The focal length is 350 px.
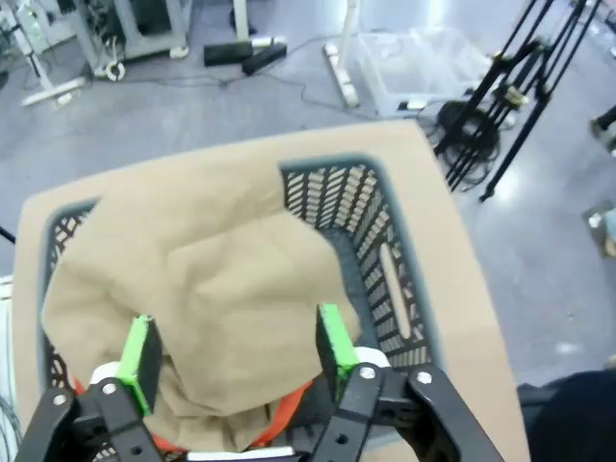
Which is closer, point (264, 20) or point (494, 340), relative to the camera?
point (494, 340)

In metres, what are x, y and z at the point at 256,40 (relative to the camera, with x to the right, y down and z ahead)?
(-0.283, -1.078, 1.684)

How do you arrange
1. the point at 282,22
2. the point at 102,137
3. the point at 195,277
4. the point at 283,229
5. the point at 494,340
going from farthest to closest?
1. the point at 282,22
2. the point at 102,137
3. the point at 494,340
4. the point at 283,229
5. the point at 195,277

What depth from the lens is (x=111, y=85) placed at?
162.2cm

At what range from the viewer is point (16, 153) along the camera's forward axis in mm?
1439

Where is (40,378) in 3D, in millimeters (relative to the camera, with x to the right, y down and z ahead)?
(-203, 106, 194)

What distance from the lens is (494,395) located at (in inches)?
12.59

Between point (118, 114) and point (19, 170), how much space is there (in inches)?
25.95

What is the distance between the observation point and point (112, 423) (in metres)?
0.071

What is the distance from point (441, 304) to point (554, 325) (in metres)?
1.288

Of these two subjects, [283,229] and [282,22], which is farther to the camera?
[282,22]

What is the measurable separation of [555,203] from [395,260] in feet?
5.532

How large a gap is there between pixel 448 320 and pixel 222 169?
0.279 m

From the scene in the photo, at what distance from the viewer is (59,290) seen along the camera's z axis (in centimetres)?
19.8

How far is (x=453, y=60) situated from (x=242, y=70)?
1225 mm

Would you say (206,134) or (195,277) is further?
(206,134)

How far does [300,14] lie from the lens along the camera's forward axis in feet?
6.317

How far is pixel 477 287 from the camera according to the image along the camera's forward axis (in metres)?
0.369

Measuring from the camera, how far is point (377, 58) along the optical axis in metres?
1.741

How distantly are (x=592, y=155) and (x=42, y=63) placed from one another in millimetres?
3779

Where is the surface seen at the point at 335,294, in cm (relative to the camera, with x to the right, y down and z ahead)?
(1.9, 3.8, 23.8)

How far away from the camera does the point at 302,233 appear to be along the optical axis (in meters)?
0.241

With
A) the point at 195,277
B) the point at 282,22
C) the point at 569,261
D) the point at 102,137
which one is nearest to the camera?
the point at 195,277
